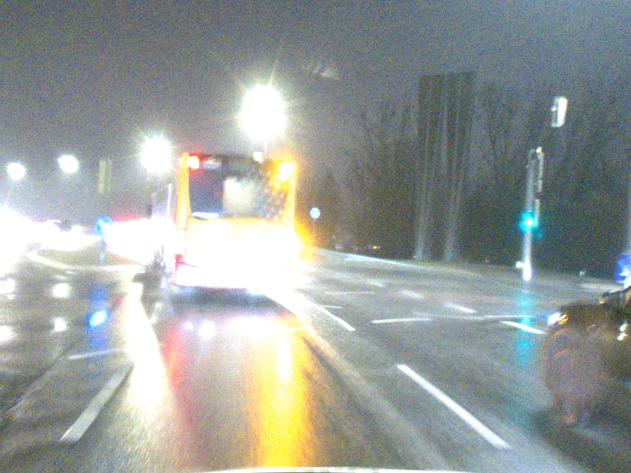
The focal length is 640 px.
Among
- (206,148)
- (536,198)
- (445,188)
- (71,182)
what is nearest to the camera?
(206,148)

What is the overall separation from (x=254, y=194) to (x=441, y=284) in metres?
10.9

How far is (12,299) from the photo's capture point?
1218 cm

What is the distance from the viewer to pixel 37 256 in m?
25.4

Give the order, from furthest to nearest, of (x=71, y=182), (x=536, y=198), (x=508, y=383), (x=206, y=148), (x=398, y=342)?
(x=536, y=198) → (x=71, y=182) → (x=206, y=148) → (x=398, y=342) → (x=508, y=383)

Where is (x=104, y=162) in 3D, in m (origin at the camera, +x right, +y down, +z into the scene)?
(-7.21, -2.40, 21.57)

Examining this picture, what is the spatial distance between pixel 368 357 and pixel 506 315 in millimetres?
6288

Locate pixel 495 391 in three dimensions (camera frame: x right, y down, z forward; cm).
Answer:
(190, 156, 679)

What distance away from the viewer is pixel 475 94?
42090 mm

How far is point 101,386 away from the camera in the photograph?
20.0ft

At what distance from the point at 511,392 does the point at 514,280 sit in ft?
72.2

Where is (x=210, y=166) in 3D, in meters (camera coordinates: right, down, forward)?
(-2.11, -1.33, 12.71)

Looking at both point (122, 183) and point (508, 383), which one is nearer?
point (508, 383)

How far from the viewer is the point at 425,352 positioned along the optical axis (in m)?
8.72

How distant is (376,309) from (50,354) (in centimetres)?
780

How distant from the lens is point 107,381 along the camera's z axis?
632 cm

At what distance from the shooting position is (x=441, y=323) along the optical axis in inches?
466

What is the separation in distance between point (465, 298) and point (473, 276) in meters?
10.8

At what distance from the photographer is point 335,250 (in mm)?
31899

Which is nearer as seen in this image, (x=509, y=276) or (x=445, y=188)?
(x=509, y=276)

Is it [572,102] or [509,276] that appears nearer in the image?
[572,102]

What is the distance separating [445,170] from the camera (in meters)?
42.1

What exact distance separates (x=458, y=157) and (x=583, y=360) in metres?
37.7
